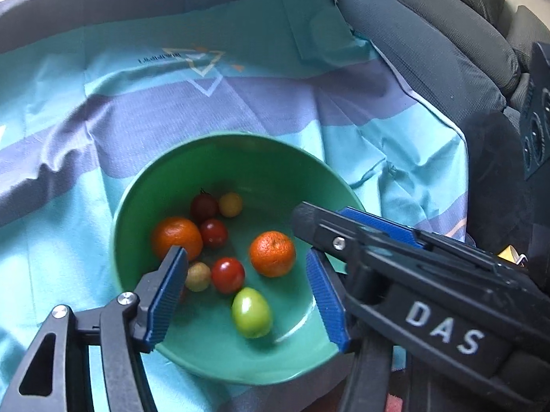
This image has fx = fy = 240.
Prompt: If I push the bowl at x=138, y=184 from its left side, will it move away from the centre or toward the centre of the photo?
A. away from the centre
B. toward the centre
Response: B. toward the centre

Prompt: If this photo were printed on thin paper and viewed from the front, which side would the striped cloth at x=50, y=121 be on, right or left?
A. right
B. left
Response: B. left

